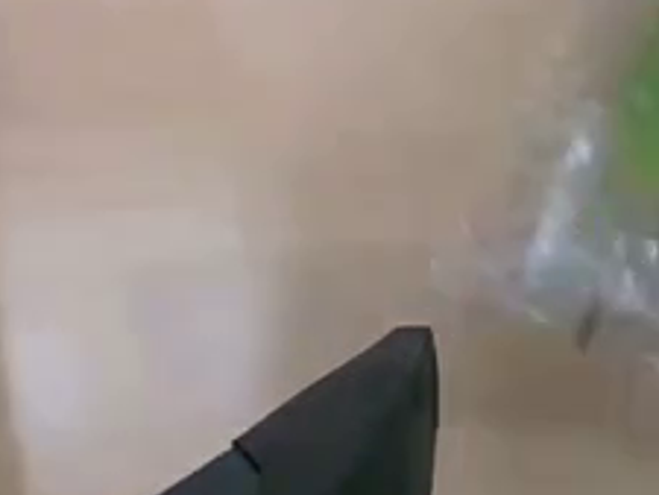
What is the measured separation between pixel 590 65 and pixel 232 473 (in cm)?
6.8

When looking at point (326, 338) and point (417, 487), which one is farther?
point (326, 338)

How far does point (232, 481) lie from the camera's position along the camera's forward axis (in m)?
0.072

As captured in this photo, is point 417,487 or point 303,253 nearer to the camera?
point 417,487

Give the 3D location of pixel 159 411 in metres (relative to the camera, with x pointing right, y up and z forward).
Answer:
(-0.022, -0.022, 0.137)

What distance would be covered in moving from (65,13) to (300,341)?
0.053 metres

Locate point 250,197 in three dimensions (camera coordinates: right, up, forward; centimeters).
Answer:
(-1.0, 0.7, 12.9)

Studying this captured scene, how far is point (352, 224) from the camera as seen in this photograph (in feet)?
0.412

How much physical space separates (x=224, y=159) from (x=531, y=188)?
0.134 feet

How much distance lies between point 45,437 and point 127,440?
0.012 metres

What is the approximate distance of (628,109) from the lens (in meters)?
0.113

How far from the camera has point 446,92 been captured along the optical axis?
120mm

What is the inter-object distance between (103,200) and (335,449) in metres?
0.071

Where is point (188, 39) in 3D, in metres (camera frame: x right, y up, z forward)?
(-0.018, 0.027, 0.129)

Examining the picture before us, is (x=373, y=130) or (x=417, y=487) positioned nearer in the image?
(x=417, y=487)

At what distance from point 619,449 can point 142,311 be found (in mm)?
66

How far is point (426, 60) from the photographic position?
0.394 ft

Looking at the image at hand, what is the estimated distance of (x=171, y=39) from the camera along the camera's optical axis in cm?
13.0

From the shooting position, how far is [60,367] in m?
0.140

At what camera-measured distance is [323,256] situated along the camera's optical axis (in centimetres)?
12.7

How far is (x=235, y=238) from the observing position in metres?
0.131
